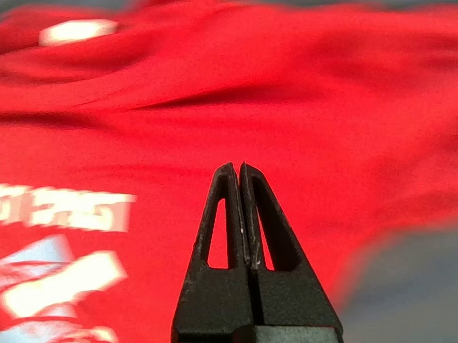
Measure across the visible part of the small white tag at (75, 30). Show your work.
Actual size: about 5.0 cm
Endpoints: (39, 38), (115, 22)
Apparent size = sqrt((115 - 39)^2 + (38 - 22)^2) = 78 px
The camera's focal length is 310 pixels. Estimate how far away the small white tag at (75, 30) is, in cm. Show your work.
Distance from the camera = focal length * actual size / apparent size = 310 * 5.0 / 78 = 19.9 cm
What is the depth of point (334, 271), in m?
0.212
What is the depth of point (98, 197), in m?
0.215
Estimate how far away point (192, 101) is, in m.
0.201
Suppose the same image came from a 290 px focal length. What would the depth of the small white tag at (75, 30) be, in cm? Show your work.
Distance from the camera = focal length * actual size / apparent size = 290 * 5.0 / 78 = 18.6 cm
